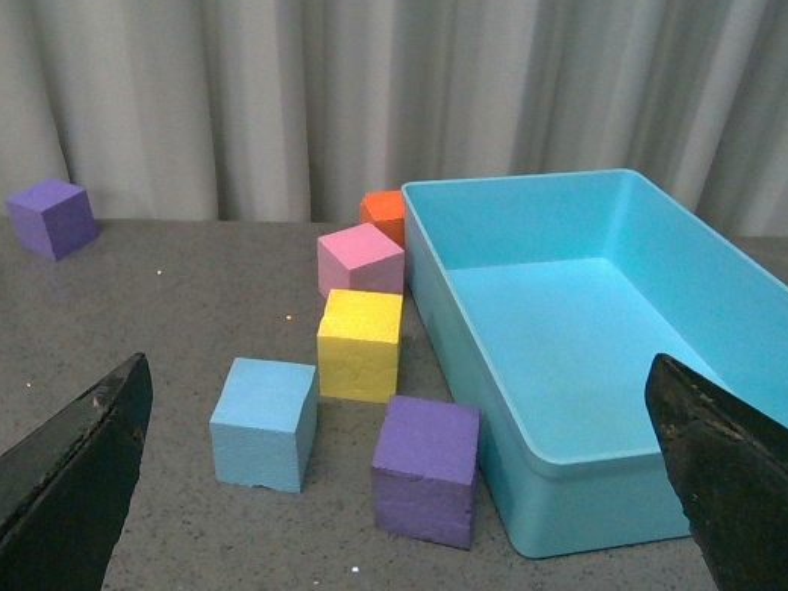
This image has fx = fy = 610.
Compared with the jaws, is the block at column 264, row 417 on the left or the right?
Left
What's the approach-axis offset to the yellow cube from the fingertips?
271 mm
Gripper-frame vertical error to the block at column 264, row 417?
Down: 227 mm
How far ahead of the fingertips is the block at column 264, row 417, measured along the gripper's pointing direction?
202 mm
